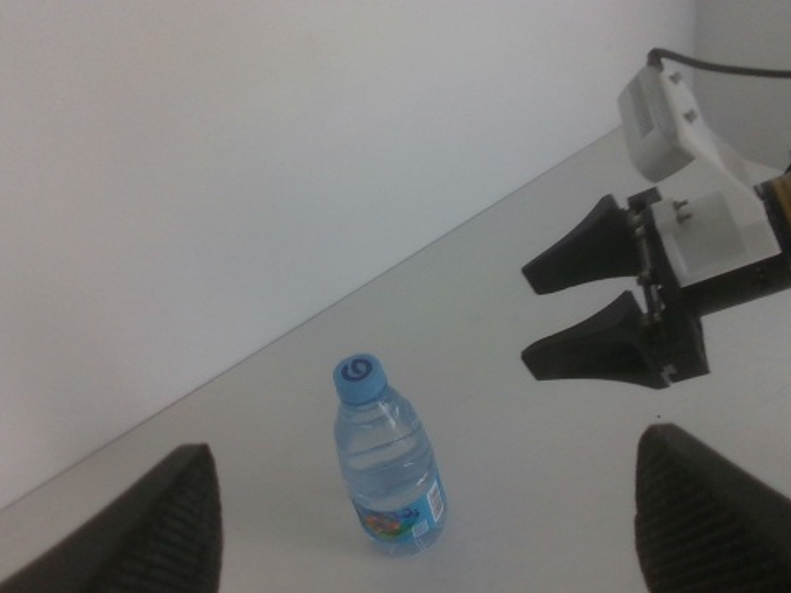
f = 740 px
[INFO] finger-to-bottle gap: 14.6 in
